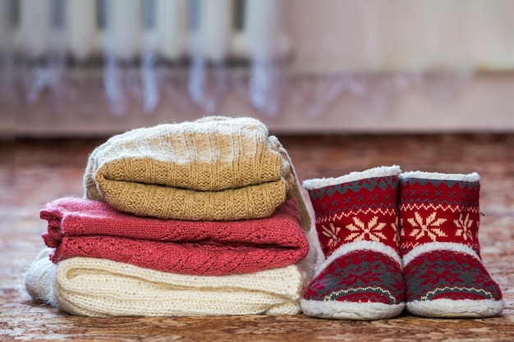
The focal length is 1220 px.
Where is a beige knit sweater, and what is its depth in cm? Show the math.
Location: (195, 171)
Edge pixels: (85, 171), (294, 172)
Span in pixels = √((294 − 85)² + (172 − 171)²) = 209 px
Real span ≈ 23.9 cm
Depth = focal length × real span ÷ span in pixels = 1220 × 23.9 ÷ 209 = 139.5 cm
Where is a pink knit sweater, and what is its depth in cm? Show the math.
Location: (173, 239)
Edge pixels: (45, 232), (306, 247)
Span in pixels = √((306 − 45)² + (247 − 232)²) = 261 px
Real span ≈ 29.9 cm
Depth = focal length × real span ÷ span in pixels = 1220 × 29.9 ÷ 261 = 139.8 cm
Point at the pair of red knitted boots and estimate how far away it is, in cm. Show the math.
Location: (398, 246)
Edge pixels: (318, 234), (480, 259)
Span in pixels = √((480 − 318)² + (259 − 234)²) = 164 px
Real span ≈ 19.1 cm
Depth = focal length × real span ÷ span in pixels = 1220 × 19.1 ÷ 164 = 142.1 cm
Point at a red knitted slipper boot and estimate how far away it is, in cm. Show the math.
Location: (356, 246)
Edge pixels: (353, 318), (360, 172)
Span in pixels = √((360 − 353)² + (318 − 172)²) = 146 px
Real span ≈ 16.9 cm
Depth = focal length × real span ÷ span in pixels = 1220 × 16.9 ÷ 146 = 141.2 cm
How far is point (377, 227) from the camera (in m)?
1.422
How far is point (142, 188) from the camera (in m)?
1.395
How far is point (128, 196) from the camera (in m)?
1.384
